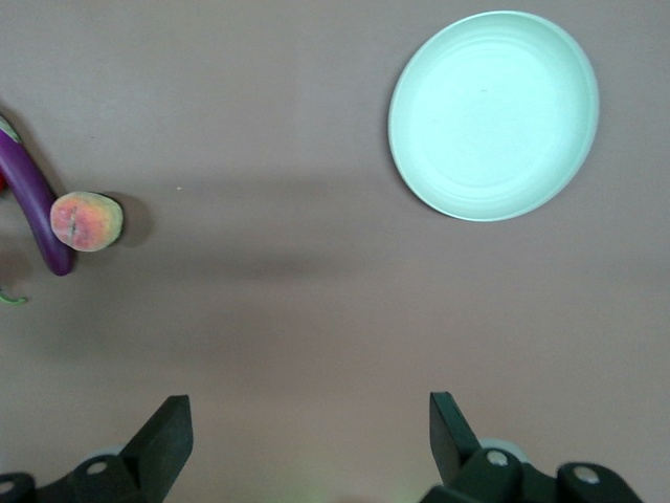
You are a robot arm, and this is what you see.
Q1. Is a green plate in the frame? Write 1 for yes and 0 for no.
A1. 1

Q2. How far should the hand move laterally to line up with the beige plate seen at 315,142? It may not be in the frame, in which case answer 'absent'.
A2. absent

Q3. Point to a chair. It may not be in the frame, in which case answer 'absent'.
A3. absent

